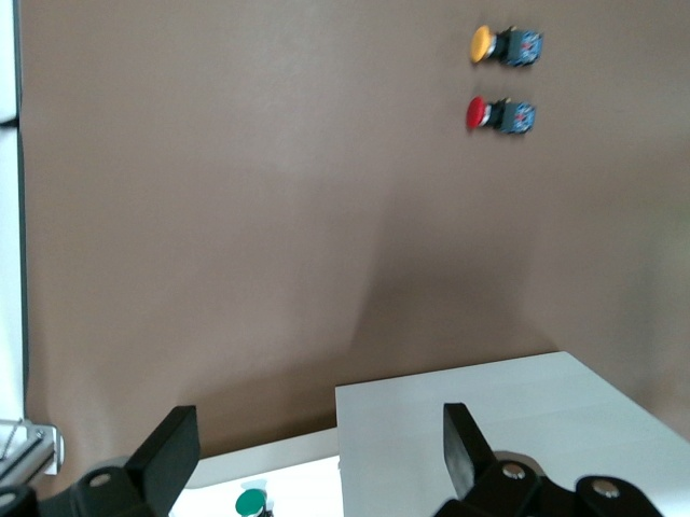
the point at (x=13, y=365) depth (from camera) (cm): 57.4
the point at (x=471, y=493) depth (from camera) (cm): 9.6
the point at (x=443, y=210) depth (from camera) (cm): 56.6
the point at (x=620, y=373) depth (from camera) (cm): 64.5
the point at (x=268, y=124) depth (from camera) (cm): 52.5
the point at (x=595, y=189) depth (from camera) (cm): 57.4
